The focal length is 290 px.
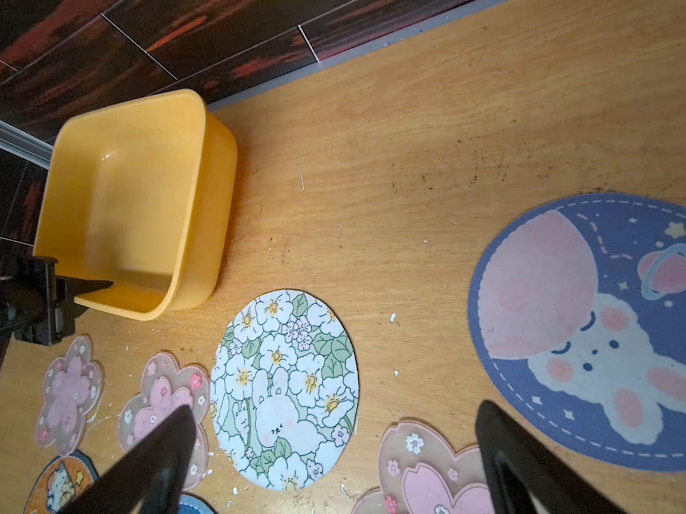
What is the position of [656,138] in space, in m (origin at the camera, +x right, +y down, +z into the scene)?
(0.239, -0.085, 0.236)

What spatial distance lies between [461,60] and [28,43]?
0.587 meters

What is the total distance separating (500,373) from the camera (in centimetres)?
23.1

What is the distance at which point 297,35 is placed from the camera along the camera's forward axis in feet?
1.235

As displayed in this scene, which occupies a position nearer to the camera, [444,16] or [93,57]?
[444,16]

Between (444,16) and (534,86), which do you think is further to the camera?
(444,16)

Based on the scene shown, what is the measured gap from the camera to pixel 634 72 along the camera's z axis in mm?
253

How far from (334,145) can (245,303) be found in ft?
0.675

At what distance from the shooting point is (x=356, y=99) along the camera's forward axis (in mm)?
353

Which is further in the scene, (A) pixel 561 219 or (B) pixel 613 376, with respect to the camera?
(A) pixel 561 219

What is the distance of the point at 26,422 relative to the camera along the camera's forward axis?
1.430 feet

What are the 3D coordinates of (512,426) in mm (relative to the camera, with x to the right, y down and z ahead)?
(48, 46, 86)

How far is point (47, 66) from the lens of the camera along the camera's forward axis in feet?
1.384

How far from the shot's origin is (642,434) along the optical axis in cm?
19.7

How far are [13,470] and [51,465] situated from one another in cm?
10.5

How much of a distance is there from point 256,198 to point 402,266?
20.8cm

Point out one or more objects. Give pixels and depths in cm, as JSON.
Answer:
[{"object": "table", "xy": [425, 134], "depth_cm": 30.7}, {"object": "storage box", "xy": [220, 201], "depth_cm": 32.5}, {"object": "moon coaster", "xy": [608, 329], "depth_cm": 21.6}]

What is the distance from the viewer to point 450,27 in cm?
33.1
